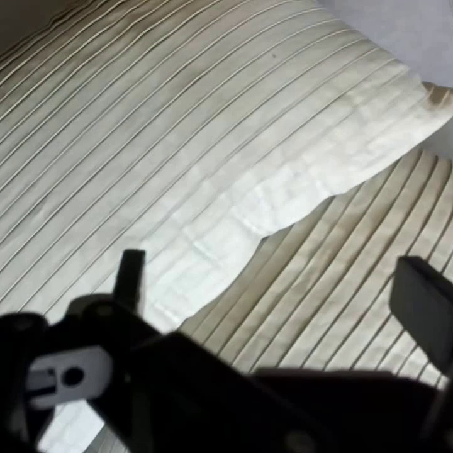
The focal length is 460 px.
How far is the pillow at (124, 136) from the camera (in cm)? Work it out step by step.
True size ≈ 22.4 cm
Opposite edges: (44, 30), (233, 279)
Size in pixels = sqrt((233 - 44)^2 + (279 - 30)^2) = 313 px
Depth = focal length * true size / size in pixels = 460 * 22.4 / 313 = 32.9 cm
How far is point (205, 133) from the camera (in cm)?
30.2
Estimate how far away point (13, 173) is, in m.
0.30
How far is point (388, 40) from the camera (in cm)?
51.1
